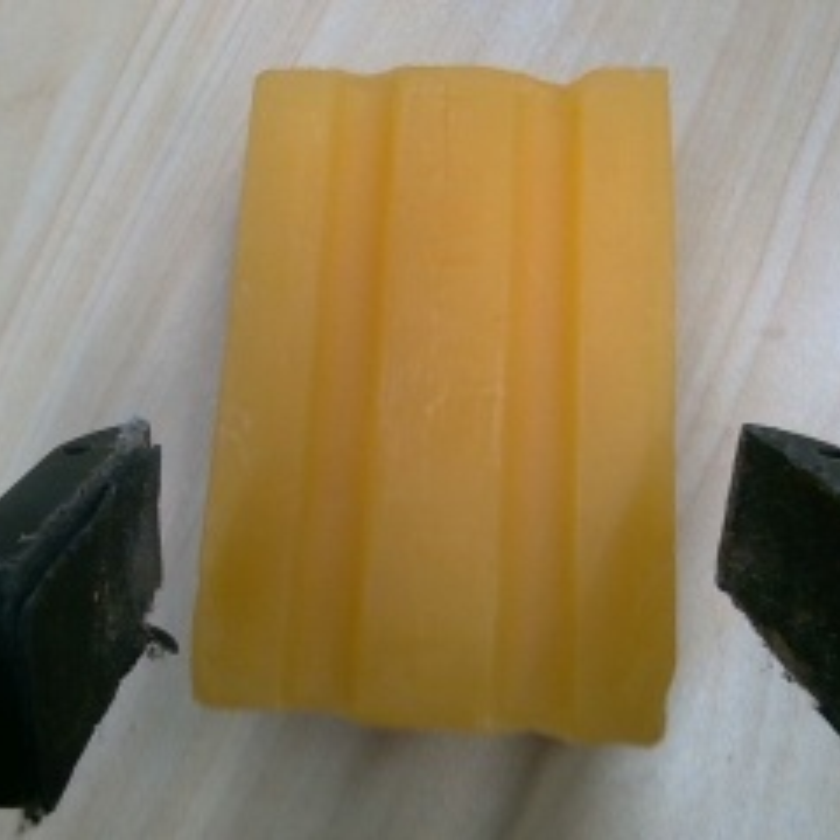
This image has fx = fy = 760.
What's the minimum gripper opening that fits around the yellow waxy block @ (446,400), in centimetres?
6.9 cm

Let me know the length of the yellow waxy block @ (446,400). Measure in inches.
4.1 in

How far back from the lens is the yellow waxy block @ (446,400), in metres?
0.115 m

